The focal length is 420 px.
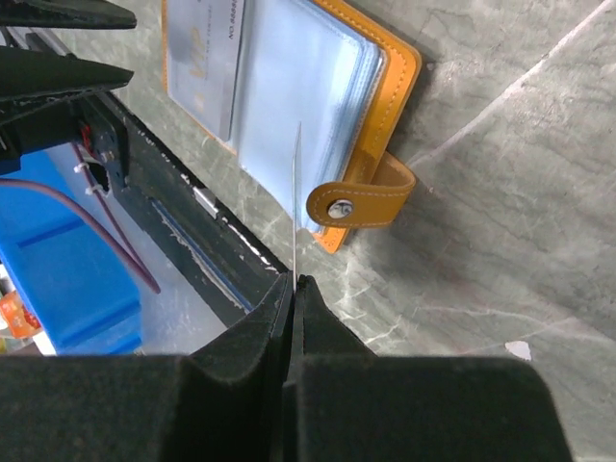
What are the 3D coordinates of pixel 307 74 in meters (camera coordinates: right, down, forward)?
(0.000, -0.062, 0.165)

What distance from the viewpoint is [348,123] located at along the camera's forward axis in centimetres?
15.8

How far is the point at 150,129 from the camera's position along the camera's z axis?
0.33 metres

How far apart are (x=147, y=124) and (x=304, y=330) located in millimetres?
286

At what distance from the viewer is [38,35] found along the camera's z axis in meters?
0.43

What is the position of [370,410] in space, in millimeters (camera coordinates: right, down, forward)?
(5, 13, 30)

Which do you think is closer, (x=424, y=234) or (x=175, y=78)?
(x=424, y=234)

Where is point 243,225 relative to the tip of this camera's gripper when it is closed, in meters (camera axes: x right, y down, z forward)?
(-0.038, -0.022, 0.128)

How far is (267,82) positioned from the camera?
185mm

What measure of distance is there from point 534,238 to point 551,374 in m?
0.06

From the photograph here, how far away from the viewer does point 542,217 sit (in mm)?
130

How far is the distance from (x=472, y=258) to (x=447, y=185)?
30 millimetres

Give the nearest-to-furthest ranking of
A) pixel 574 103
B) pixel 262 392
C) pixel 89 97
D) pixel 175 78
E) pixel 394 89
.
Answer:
pixel 262 392 < pixel 574 103 < pixel 394 89 < pixel 175 78 < pixel 89 97

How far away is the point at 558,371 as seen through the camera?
0.15 meters

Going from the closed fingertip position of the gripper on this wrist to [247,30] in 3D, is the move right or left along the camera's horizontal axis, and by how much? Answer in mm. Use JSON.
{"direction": "left", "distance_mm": 22}

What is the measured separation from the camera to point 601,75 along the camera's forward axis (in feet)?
0.34

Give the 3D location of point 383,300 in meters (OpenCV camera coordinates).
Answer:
(0.037, 0.034, 0.204)

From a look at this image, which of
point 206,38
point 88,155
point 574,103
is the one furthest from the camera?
point 88,155

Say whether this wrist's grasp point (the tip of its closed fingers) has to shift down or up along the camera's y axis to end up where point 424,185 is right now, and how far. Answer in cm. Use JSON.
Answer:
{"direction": "up", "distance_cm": 3.5}

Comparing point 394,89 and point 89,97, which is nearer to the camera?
point 394,89

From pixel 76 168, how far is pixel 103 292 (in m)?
0.16

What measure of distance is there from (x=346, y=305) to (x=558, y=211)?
12.5 cm

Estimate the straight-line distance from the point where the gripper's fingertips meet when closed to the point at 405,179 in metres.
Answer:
0.06

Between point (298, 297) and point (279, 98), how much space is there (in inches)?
4.02

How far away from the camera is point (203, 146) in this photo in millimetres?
274

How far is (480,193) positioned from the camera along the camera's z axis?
143 mm
